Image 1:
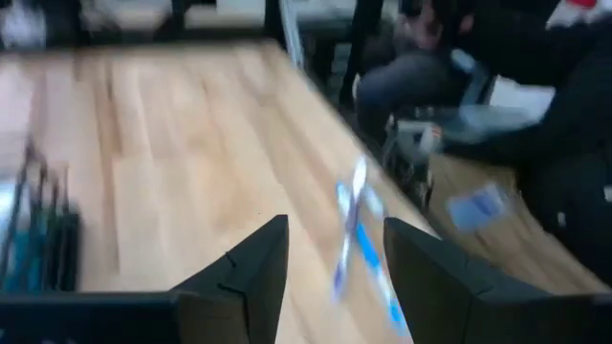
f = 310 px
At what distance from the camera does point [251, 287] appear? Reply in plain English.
Point [251, 287] is at a depth of 6.2 centimetres.
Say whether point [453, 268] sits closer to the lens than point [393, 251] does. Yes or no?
Yes.
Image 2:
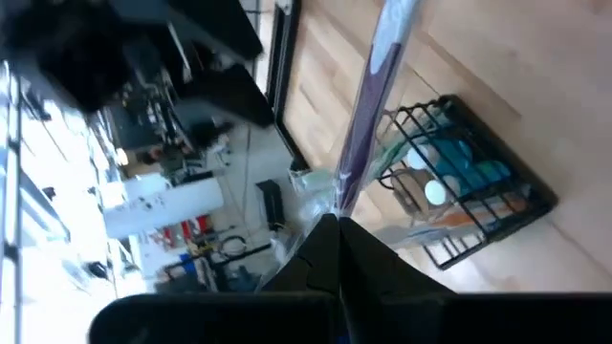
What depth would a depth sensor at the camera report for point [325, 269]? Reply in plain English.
The distance from the camera to point [325, 269] is 6.7 centimetres.
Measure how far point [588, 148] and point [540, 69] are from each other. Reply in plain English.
distance from point [588, 148] to point [540, 69] is roughly 8.3 centimetres
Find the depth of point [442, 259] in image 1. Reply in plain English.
The range from the camera to point [442, 259] in image 1 is 7.2 centimetres.
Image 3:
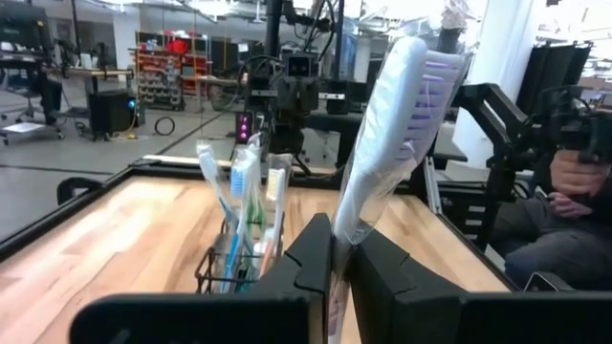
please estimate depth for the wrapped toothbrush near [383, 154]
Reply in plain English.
The camera sees the wrapped toothbrush near [383, 154] at a depth of 7.4 centimetres.
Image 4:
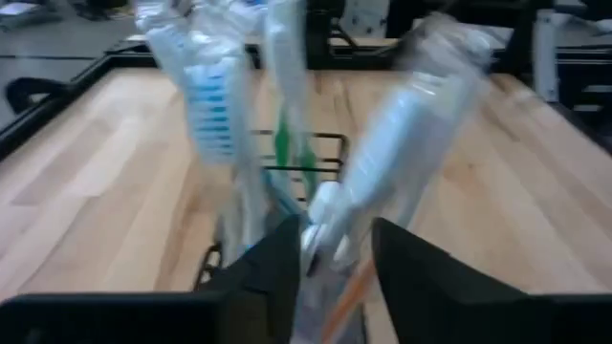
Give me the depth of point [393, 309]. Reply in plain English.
The range from the camera to point [393, 309] is 8.5 centimetres.
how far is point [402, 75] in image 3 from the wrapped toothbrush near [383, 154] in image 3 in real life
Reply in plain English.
The estimated distance from point [402, 75] in image 3 to the wrapped toothbrush near [383, 154] in image 3 is 1.8 centimetres.
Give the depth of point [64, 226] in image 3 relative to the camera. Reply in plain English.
The z-distance from the camera to point [64, 226] in image 3 is 52.7 centimetres.
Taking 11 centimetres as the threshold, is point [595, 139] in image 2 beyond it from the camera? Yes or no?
Yes.
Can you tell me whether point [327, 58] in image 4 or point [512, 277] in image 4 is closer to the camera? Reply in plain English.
Between point [327, 58] in image 4 and point [512, 277] in image 4, the one closer to the camera is point [512, 277] in image 4.
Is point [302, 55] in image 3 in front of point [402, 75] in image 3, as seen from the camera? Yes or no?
No.
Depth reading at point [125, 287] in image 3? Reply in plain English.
From where the picture was taken, point [125, 287] in image 3 is about 41.6 centimetres away.
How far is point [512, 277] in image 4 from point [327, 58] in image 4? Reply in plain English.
In the real scene, point [512, 277] in image 4 and point [327, 58] in image 4 are separated by 42.4 centimetres, point to point.
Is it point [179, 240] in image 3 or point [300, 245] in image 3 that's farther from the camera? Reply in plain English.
Of point [179, 240] in image 3 and point [300, 245] in image 3, the camera is farther from point [179, 240] in image 3.
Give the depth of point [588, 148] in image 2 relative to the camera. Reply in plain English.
Point [588, 148] in image 2 appears at a camera distance of 26.9 centimetres.
